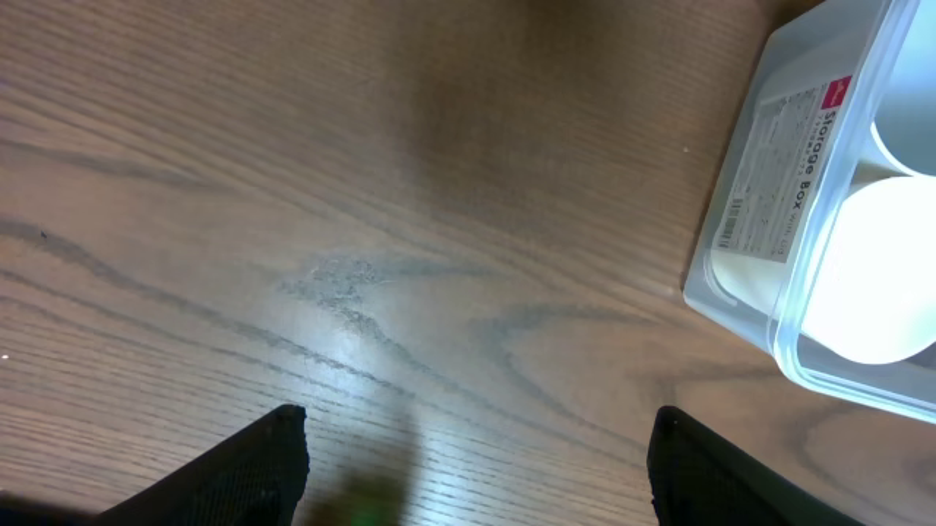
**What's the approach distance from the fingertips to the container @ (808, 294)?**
approximately 85 millimeters

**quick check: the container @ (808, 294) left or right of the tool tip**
right

